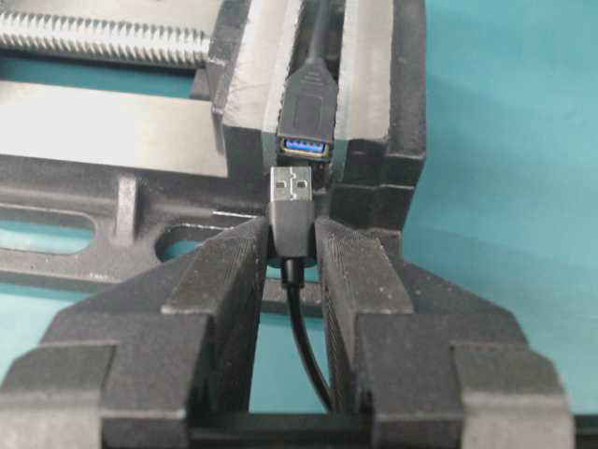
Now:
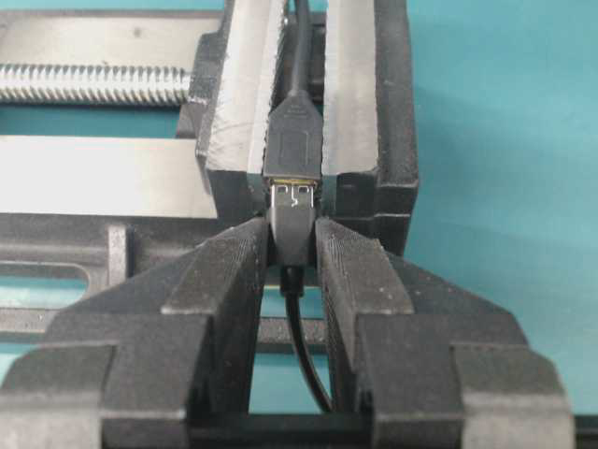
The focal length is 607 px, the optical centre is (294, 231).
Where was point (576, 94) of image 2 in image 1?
[576, 93]
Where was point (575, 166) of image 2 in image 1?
[569, 160]
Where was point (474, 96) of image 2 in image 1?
[480, 87]
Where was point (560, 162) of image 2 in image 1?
[555, 155]
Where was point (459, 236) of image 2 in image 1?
[454, 213]
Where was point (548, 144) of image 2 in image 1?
[545, 137]
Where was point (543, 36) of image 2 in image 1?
[551, 37]
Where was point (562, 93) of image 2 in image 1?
[564, 91]
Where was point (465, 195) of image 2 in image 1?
[463, 176]
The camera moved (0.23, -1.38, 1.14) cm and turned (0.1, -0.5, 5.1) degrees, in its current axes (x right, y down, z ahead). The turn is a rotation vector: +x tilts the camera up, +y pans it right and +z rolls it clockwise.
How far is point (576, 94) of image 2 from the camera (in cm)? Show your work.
Same point in image 1: (576, 93)
Lens distortion: small
With the camera's turn undone = (576, 93) rotated by (-0.1, 0.5, -5.1) degrees = (569, 69)
Shift in y = 69 - 94 = -25 px
Pixels from centre = 69 - 231 = -162 px
Depth = (focal length · move down - pixels from centre · move ahead) / shift = (607 · (-1.38) - (-162) · 1.14) / (-25) = (-837.66 - (-184.68)) / (-25) = -652.98 / (-25) = 26.1 cm
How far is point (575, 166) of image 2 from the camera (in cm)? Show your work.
Same point in image 1: (569, 160)
Lens distortion: small
With the camera's turn undone = (569, 160) rotated by (-0.1, 0.5, -5.1) degrees = (568, 136)
Shift in y = 136 - 166 = -30 px
Pixels from centre = 136 - 231 = -95 px
Depth = (focal length · move down - pixels from centre · move ahead) / shift = (607 · (-1.38) - (-95) · 1.14) / (-30) = (-837.66 - (-108.3)) / (-30) = -729.36 / (-30) = 24.3 cm
